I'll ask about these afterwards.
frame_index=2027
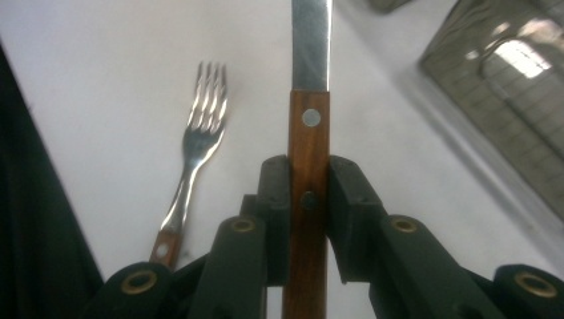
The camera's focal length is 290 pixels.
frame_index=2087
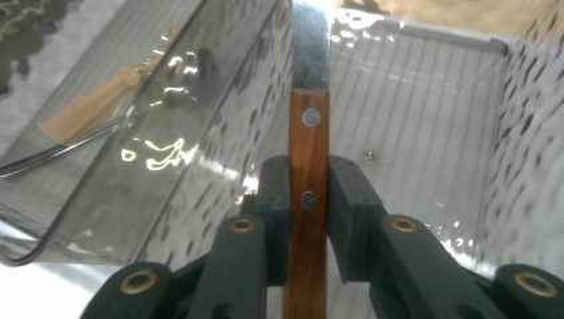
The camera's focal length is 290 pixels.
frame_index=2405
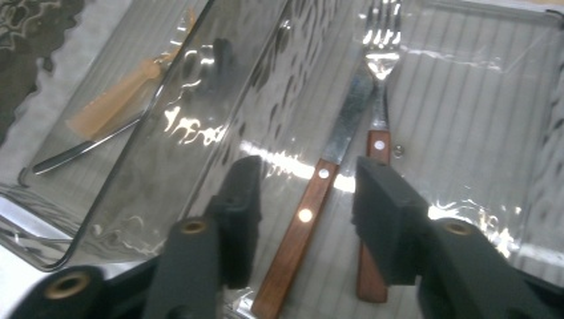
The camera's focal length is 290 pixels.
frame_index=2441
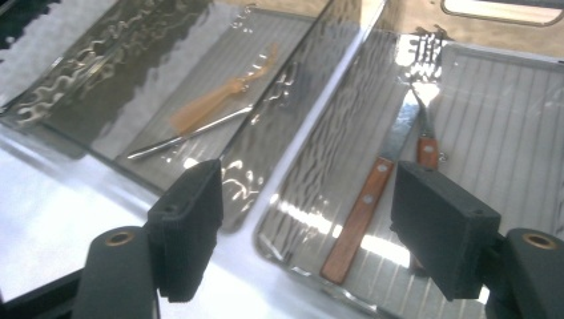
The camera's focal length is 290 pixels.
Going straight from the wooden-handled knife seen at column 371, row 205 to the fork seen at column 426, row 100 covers 11.2 cm.
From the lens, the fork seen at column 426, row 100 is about 25.1 cm away.
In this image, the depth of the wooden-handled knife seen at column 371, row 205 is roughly 20.9 cm.
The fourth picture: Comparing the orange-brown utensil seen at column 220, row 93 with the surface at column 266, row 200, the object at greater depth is the orange-brown utensil seen at column 220, row 93.
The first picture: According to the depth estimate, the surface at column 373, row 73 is 20.2 cm from the camera.
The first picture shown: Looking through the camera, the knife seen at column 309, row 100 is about 8.9 cm away.
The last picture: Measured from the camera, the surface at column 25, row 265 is 24.3 cm away.
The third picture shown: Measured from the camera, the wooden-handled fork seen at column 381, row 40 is 21.1 cm away.
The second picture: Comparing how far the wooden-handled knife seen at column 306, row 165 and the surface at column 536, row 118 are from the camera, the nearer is the wooden-handled knife seen at column 306, row 165.
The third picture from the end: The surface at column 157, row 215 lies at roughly 18.6 cm from the camera.
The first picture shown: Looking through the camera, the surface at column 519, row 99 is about 15.3 cm away.
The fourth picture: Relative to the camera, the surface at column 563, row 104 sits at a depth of 22.8 cm.
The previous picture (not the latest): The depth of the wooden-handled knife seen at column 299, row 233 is 17.3 cm.
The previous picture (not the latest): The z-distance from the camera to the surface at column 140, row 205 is 15.3 cm.
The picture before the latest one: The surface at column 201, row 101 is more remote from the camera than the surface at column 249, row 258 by 9.1 cm.
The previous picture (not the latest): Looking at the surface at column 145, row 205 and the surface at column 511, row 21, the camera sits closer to the surface at column 145, row 205.
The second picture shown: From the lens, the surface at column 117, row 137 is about 13.7 cm away.
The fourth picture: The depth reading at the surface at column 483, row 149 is 22.1 cm.
